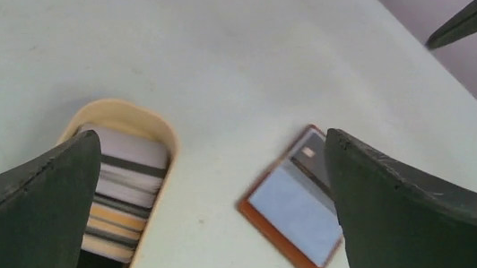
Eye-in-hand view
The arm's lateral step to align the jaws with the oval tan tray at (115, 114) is 4 inches to the left.
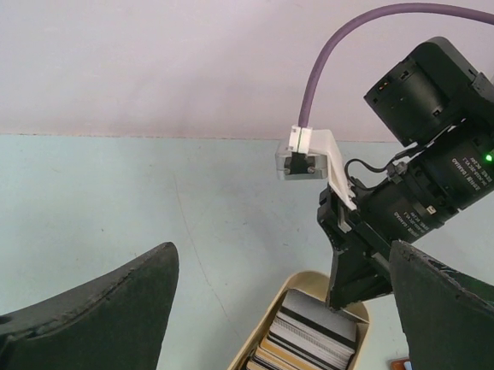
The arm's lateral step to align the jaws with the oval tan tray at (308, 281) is 1 inch to the right.
